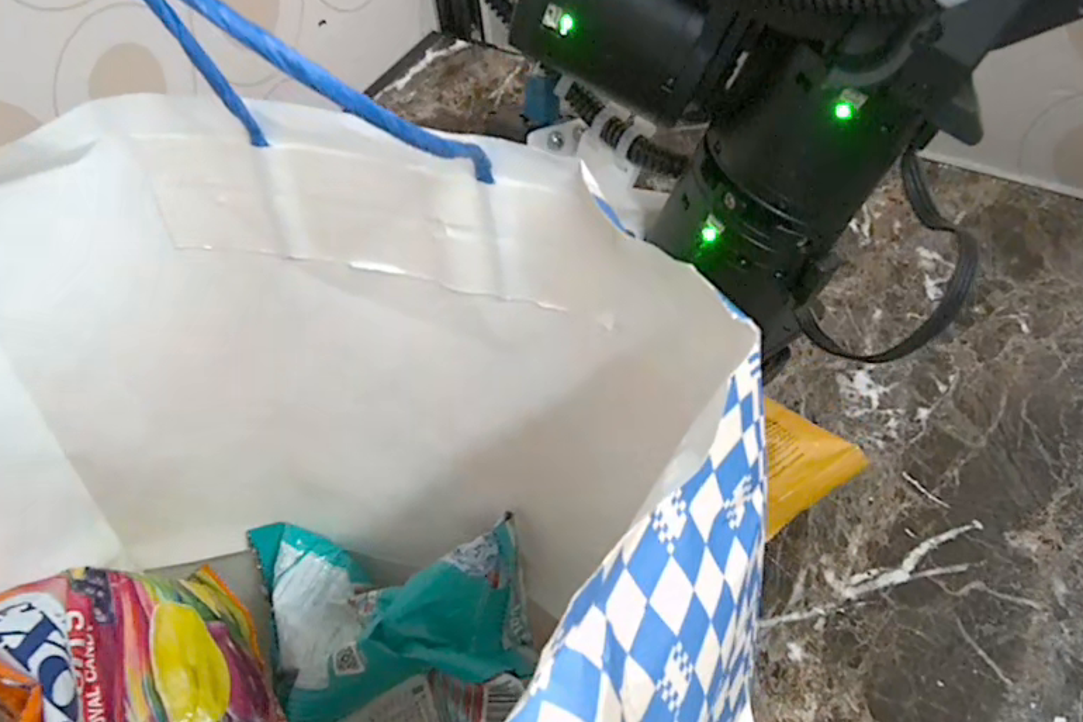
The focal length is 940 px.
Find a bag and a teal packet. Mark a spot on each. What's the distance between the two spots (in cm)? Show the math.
Bag: at (125, 338), depth ~ 33.2 cm
Teal packet: at (359, 638), depth ~ 34.3 cm
Offset in the image plane ~ 13.0 cm
Depth offset = 34.3 - 33.2 = 1.1 cm
Total distance = sqrt(offset in the image plane**2 + depth offset**2) = sqrt(13.0**2 + 1.1**2) = 13.0 cm
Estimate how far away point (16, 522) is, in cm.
34.6
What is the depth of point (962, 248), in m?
0.561
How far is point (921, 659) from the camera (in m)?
0.427
